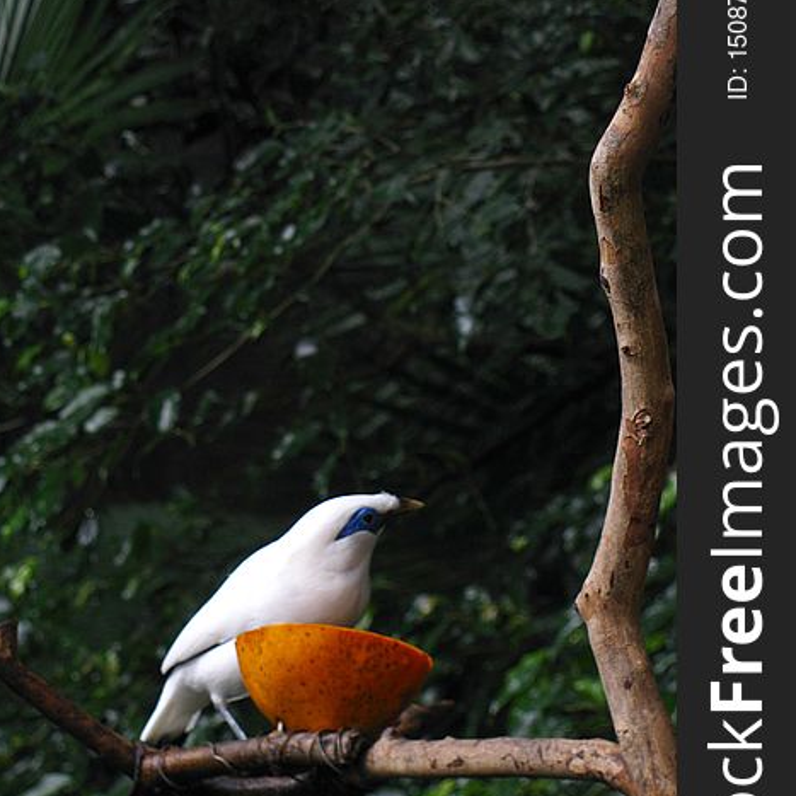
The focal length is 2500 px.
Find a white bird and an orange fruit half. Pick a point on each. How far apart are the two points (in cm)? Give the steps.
White bird: at (273, 599), depth ≈ 159.6 cm
Orange fruit half: at (329, 675), depth ≈ 154.5 cm
Gap in the image plane ≈ 5.7 cm
Depth gap = 159.6 − 154.5 = 5.1 cm
Total distance = √(gap in the image plane² + depth gap²) = √(5.7² + 5.1²) = 7.6 cm
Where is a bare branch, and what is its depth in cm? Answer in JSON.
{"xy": [633, 438], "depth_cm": 142.3}
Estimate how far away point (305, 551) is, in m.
1.593
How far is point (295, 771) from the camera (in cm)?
157.2
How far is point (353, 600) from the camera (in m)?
1.597
